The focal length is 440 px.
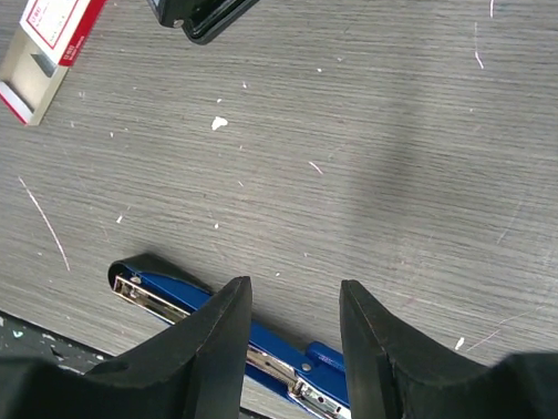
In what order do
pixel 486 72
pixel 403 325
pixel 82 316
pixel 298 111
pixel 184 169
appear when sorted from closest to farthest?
pixel 403 325
pixel 486 72
pixel 298 111
pixel 184 169
pixel 82 316

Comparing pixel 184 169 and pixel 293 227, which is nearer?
pixel 293 227

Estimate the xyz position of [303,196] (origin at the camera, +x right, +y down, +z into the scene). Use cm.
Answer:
(1.4, -0.7, 24.9)

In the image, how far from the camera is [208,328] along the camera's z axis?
97 mm

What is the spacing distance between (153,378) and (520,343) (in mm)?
213

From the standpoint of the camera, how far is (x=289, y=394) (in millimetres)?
248

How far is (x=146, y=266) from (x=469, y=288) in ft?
0.65

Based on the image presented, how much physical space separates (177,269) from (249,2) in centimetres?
17.0

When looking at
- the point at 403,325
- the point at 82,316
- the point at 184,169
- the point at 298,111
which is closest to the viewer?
the point at 403,325

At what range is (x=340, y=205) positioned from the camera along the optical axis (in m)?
0.24

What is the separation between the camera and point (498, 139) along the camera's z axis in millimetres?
202

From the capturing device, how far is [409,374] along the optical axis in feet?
0.21

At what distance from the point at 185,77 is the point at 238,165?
6.1cm

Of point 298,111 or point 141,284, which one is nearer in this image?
point 298,111

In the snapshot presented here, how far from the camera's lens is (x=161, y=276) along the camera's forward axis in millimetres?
283

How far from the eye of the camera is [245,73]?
0.25 metres

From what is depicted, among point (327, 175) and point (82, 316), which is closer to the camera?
point (327, 175)

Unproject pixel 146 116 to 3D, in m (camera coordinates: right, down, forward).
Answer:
(-0.083, -0.058, 0.282)

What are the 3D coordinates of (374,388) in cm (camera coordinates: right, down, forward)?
(1.7, 3.2, 7.5)

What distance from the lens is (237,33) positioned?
0.806ft

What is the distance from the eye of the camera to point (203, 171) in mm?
273

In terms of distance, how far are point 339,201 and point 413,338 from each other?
6.12 inches

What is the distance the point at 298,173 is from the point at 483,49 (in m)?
0.11
